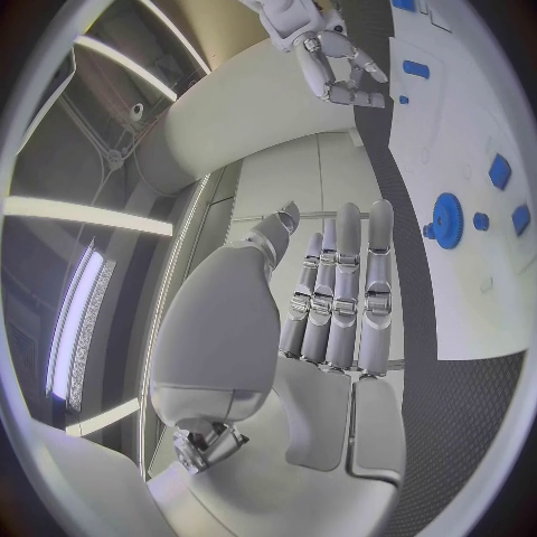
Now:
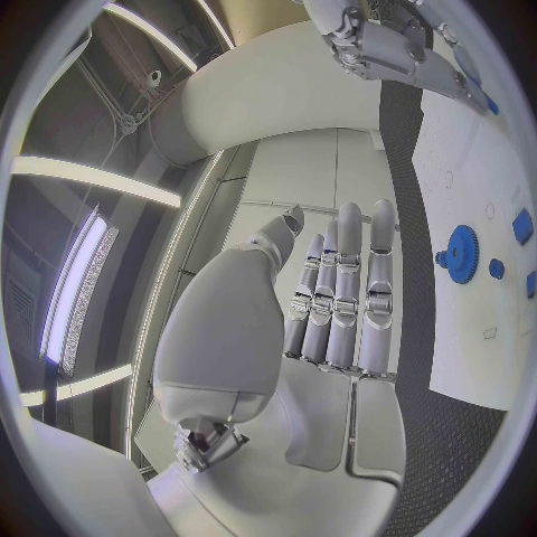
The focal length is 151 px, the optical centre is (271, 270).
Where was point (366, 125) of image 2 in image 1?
[343, 125]
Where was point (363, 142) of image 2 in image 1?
[343, 143]
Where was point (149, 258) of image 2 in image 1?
[146, 290]
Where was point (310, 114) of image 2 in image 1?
[289, 125]
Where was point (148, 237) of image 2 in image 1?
[143, 269]
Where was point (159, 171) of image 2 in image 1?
[149, 203]
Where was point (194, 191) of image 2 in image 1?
[184, 218]
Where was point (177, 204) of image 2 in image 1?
[169, 232]
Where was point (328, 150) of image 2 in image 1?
[310, 156]
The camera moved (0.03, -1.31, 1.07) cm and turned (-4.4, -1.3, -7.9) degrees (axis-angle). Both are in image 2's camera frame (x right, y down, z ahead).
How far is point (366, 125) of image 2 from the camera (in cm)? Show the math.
In image 1: (343, 125)
Lens distortion: too large to triangulate
Depth by eye ≈ 78.3 cm
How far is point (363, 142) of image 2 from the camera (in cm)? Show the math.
In image 1: (343, 143)
Lens distortion: too large to triangulate
Depth by eye ≈ 107.6 cm
